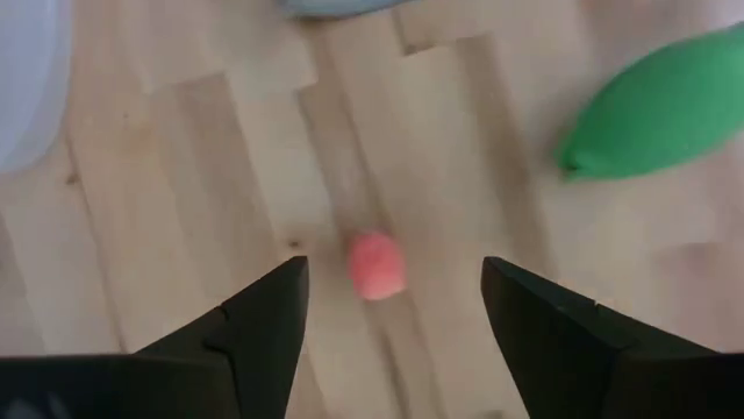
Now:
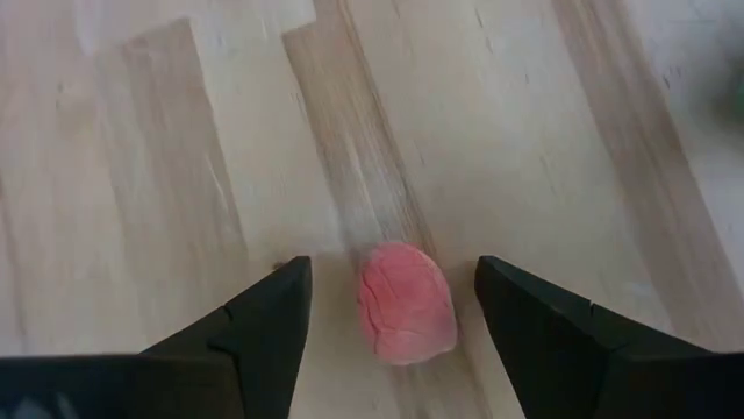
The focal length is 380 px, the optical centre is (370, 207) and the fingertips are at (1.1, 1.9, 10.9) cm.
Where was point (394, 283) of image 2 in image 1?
[369, 255]
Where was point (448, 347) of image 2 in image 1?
[399, 289]
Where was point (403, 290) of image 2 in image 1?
[375, 259]
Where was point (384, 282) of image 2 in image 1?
[363, 254]
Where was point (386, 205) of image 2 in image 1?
[361, 202]
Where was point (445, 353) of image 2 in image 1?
[398, 293]
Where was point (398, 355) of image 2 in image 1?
[371, 294]
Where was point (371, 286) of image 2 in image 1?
[355, 257]
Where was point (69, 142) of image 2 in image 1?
[134, 156]
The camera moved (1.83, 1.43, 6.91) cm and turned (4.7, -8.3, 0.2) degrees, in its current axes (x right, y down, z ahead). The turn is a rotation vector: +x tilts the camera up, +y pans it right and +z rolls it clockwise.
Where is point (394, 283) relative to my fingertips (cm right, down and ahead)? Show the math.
Same point in image 1: (369, 255)
Lens distortion: small
With the camera's turn undone = (369, 255) rotated by (-4.7, 8.3, -0.2) degrees = (425, 288)
Parallax in x = 425 - 394 = 31 px
Pixels from centre = 425 - 370 = 55 px
Depth = (focal length · move right - pixels from centre · move ahead) / parallax = (380 · 1.83 - 55 · 6.91) / 31 = (695.4 - 380.05) / 31 = 315.35 / 31 = 10.2 cm
Right of the camera = (x - centre x) · depth / focal length = (394 - 370) · 10.2 / 380 = 0.6 cm
Down from the camera = (y - centre y) · depth / focal length = (283 - 207) · 10.2 / 380 = 2.0 cm
From the fingertips = (right, down, depth) - fingertips = (0.6, 2.0, 10.2) - (1.1, 1.9, 10.9) = (-0.5, 0.1, -0.7) cm
Would closing now pinch that exact spot? yes
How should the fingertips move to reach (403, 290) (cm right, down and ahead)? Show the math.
Same point in image 1: (375, 259)
Lens distortion: small
With the camera's turn undone = (375, 259) rotated by (-4.7, 8.3, -0.2) degrees = (431, 292)
Parallax in x = 431 - 403 = 28 px
Pixels from centre = 431 - 370 = 61 px
Depth = (focal length · move right - pixels from centre · move ahead) / parallax = (380 · 1.83 - 61 · 6.91) / 28 = (695.4 - 421.51) / 28 = 273.89 / 28 = 9.8 cm
Right of the camera = (x - centre x) · depth / focal length = (403 - 370) · 9.8 / 380 = 0.9 cm
Down from the camera = (y - centre y) · depth / focal length = (290 - 207) · 9.8 / 380 = 2.1 cm
From the fingertips = (right, down, depth) - fingertips = (0.9, 2.1, 9.8) - (1.1, 1.9, 10.9) = (-0.2, 0.2, -1.1) cm
Would closing now pinch that exact spot? yes
